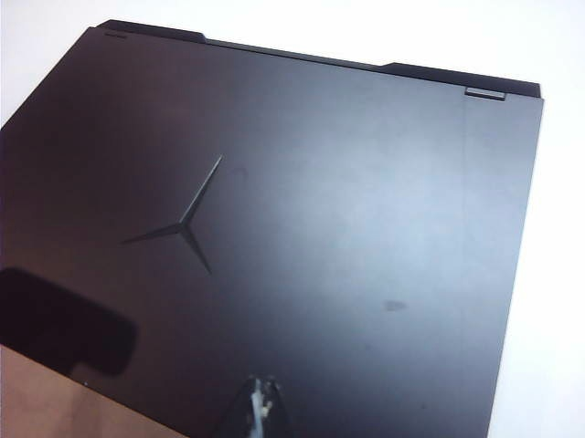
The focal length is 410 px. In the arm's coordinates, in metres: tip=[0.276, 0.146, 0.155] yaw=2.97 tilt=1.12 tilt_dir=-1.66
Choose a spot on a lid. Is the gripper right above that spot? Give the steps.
Lid: at (302, 228)
Spot straight below the gripper: (318, 429)
Error right in the picture ≈ -0.009 m
Error up in the picture ≈ 0.101 m
Picture right, in the arm's axes = (cos(yaw), sin(yaw)) = (cos(2.97), sin(2.97)) = (-0.985, 0.171)
Picture up, in the arm's axes = (-sin(yaw), cos(yaw)) = (-0.171, -0.985)
Move = error right × picture right + error up × picture up = -0.009 × (-0.985, 0.171) + 0.101 × (-0.171, -0.985) = (-0.008, -0.101) m
Target = tip + move = (0.276, 0.146) + (-0.008, -0.101) = (0.268, 0.045) m
Distance to move = √((-0.008)² + (-0.101)²) = 0.101 m
Lined up (within 0.02 m)? 0.101 ≥ 0.02, so no
